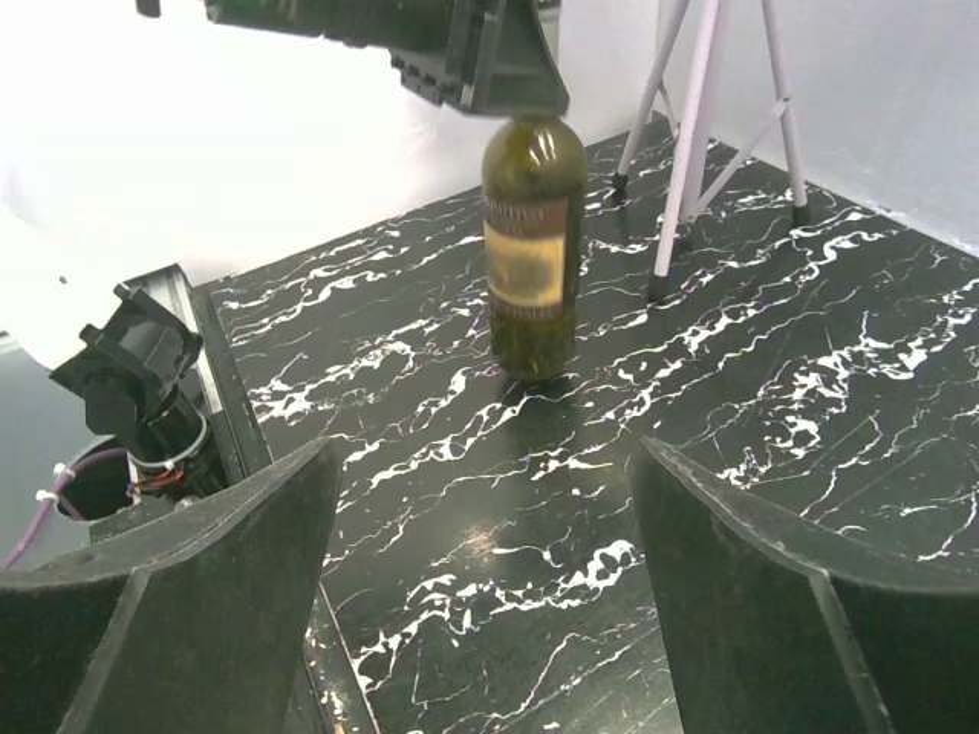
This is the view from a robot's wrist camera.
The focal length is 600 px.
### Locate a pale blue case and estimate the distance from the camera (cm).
The camera can't see the pale blue case from here.

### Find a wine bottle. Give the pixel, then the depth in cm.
(531, 268), 42.9 centimetres

